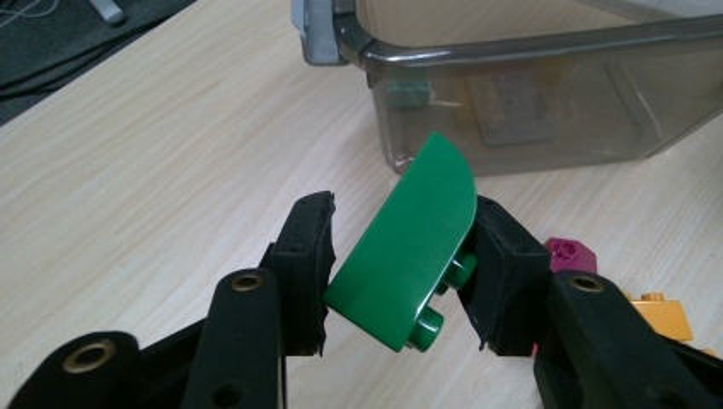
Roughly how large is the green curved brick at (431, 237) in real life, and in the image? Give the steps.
Physical size: about 4.7 cm
Endpoints: (368, 333), (473, 176)
Size in pixels = sqrt((473 - 368)^2 + (333 - 176)^2) = 189 px
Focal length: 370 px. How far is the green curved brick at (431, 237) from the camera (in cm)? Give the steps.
Distance = focal length * physical size / size in pixels = 370 * 4.7 / 189 = 9.2 cm
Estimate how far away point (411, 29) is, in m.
0.31
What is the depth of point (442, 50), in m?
0.14
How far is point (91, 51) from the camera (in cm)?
133.2
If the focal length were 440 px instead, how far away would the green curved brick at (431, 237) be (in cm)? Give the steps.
Distance = focal length * physical size / size in pixels = 440 * 4.7 / 189 = 10.9 cm
